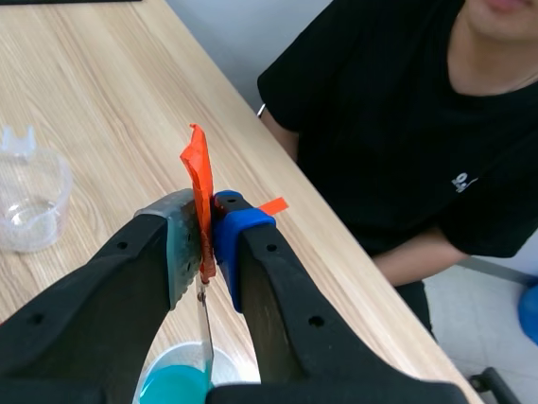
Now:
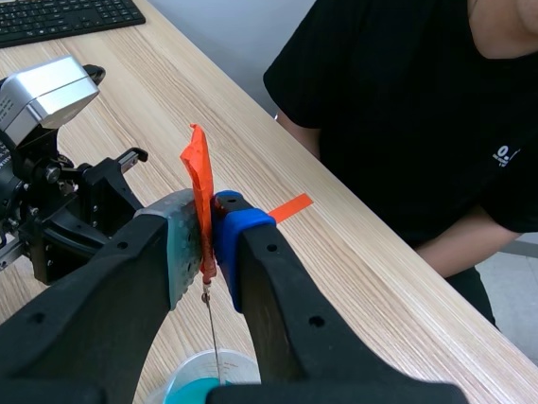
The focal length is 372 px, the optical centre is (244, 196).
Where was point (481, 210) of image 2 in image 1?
[438, 229]
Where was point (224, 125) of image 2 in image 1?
[212, 119]
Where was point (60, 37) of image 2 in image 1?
[52, 3]
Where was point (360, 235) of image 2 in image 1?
[327, 242]
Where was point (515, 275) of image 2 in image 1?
[455, 284]
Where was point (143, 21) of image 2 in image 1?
out of view
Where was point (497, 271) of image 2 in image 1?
[440, 278]
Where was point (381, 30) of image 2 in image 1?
[373, 55]
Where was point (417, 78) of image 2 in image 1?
[398, 104]
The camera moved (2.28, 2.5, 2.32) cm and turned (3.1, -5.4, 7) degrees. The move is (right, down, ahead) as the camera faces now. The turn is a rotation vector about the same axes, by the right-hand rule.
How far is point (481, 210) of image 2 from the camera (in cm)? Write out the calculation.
In image 1: (438, 229)
Lens distortion: small
Without the rotation = (438, 229) rotated by (-3.1, 5.4, -7) degrees = (490, 224)
Disparity in y = 224 - 210 = 14 px
Pixels from centre = 224 - 196 = 28 px
Depth = (focal length * move down - pixels from centre * move ahead) / disparity = (372 * 2.5 - 28 * 2.32) / 14 = (930 - 64.96) / 14 = 865.04 / 14 = 61.8 cm
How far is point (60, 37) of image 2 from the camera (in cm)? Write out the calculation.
In image 1: (52, 3)
Lens distortion: small
Without the rotation = (52, 3) rotated by (-3.1, 5.4, -7) degrees = (79, 56)
Disparity in x = 79 - 60 = 19 px
Pixels from centre = 79 - 244 = -165 px
Depth = (focal length * move right - pixels from centre * move ahead) / disparity = (372 * 2.28 - (-165) * 2.32) / 19 = (848.16 - (-382.8)) / 19 = 1230.96 / 19 = 64.8 cm
